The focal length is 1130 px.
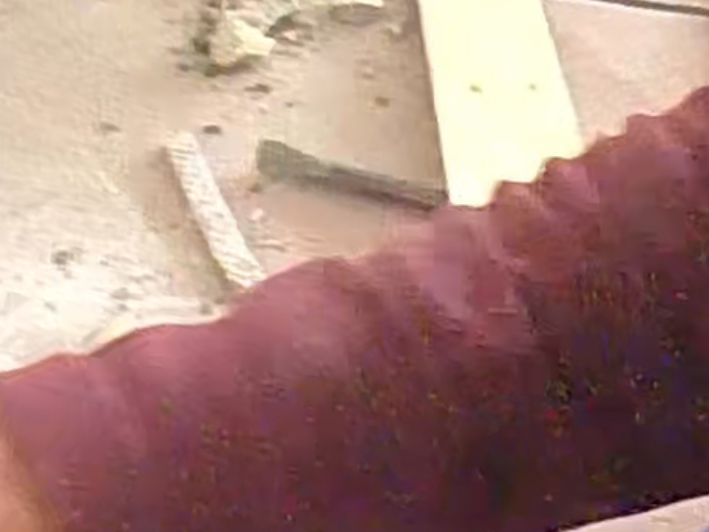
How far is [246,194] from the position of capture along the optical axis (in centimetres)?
69.5

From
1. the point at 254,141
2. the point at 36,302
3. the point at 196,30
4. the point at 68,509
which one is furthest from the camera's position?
the point at 196,30

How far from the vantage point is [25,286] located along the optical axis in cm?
64.2

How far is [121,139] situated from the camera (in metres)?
0.719

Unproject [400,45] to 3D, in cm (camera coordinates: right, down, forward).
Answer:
(3.3, -15.5, 79.8)

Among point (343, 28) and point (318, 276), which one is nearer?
point (318, 276)

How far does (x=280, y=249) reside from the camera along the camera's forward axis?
0.665m

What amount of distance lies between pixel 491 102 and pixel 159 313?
267 millimetres

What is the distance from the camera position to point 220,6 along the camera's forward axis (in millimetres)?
807

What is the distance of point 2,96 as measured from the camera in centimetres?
74.3

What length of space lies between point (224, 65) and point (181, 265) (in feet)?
0.592

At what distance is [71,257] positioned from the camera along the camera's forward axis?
65.9 cm

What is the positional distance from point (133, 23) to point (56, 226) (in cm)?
19.1

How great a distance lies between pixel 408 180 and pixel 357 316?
43.5 cm

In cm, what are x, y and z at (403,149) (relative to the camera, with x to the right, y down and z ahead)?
(3.1, -7.4, 71.9)

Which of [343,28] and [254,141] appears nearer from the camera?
[254,141]

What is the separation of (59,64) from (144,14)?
77mm

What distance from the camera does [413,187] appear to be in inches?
27.17

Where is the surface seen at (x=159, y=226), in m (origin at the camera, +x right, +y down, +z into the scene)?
(-0.116, -0.023, 0.680)

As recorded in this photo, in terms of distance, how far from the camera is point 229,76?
0.772m

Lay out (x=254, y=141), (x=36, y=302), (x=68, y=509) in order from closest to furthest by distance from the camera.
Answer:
(x=68, y=509)
(x=36, y=302)
(x=254, y=141)

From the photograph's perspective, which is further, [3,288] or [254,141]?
[254,141]

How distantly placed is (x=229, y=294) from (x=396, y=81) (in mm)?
213
